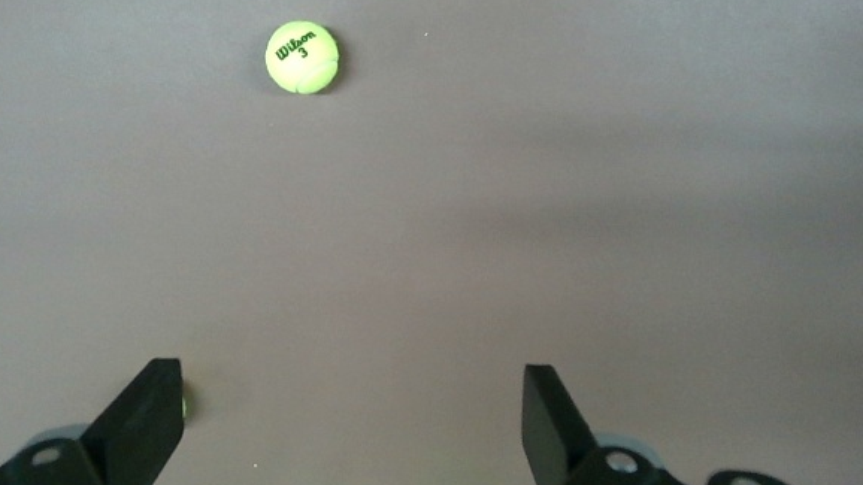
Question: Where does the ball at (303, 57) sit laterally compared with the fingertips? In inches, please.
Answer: 2.7 to the left

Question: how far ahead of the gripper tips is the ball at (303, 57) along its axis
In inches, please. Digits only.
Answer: 15.0

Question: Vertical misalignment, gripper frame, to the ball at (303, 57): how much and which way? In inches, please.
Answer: 5.5 up

